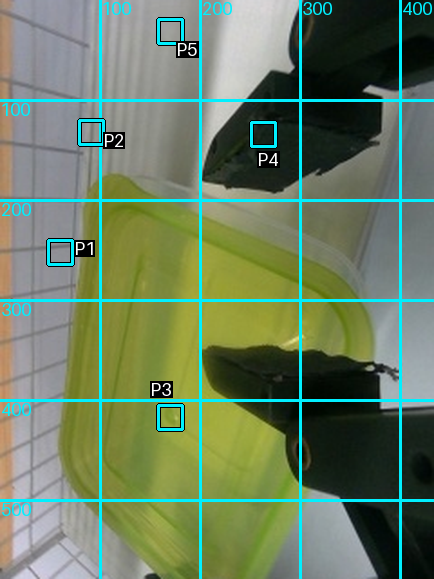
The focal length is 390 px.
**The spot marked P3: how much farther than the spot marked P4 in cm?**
12.3 cm.

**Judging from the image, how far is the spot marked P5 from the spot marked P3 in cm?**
18.0 cm.

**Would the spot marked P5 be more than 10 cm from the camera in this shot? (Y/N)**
Y.

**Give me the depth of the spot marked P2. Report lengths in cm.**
21.2 cm.

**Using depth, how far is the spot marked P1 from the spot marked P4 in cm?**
19.5 cm.

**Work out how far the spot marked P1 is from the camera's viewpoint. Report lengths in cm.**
24.3 cm.

